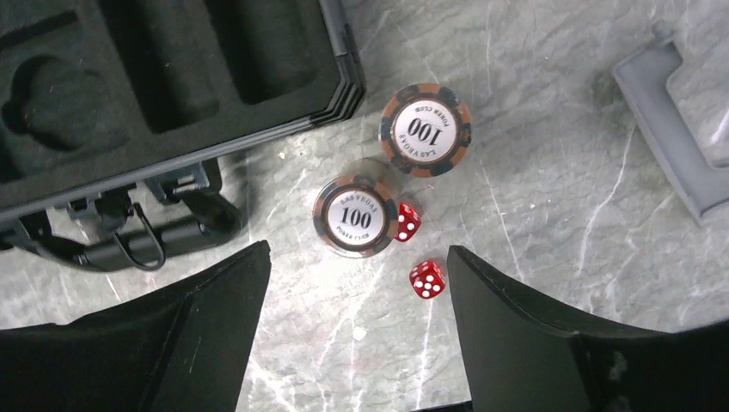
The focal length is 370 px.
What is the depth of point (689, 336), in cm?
4.0
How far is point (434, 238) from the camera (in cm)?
24.1
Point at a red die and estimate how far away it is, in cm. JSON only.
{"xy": [426, 274], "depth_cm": 23.1}
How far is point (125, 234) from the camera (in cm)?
24.2
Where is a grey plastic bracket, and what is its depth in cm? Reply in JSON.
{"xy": [641, 73], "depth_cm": 20.0}
